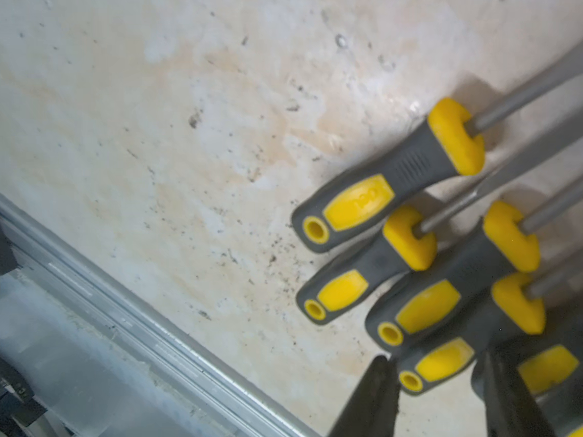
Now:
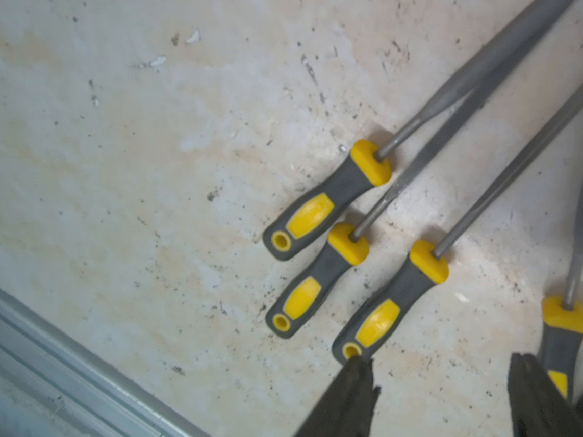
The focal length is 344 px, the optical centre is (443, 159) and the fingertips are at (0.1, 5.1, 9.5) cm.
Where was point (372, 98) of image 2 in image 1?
out of view
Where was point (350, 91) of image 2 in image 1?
out of view
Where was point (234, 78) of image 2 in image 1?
out of view
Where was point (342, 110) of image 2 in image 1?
out of view
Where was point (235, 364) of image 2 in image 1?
[256, 315]
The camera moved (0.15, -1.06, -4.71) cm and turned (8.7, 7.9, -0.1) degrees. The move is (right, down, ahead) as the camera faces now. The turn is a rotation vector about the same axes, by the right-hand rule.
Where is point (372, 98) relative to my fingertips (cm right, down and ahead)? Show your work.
Match in image 1: out of view, so can't triangulate
Depth by eye ≈ 12.3 cm
Right of the camera ≈ -2.5 cm
Down from the camera ≈ -2.0 cm
Offset = (right, down, depth) - fingertips = (-2.5, -2.0, 12.3) - (0.1, 5.1, 9.5) = (-2.6, -7.1, 2.8) cm
Is that point where the fingertips would close? no
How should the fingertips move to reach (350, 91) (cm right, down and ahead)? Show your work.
Match in image 1: out of view, so can't triangulate
Depth by eye ≈ 12.4 cm
Right of the camera ≈ -3.4 cm
Down from the camera ≈ -2.3 cm
Offset = (right, down, depth) - fingertips = (-3.4, -2.3, 12.4) - (0.1, 5.1, 9.5) = (-3.5, -7.4, 2.9) cm
Is that point where the fingertips would close? no
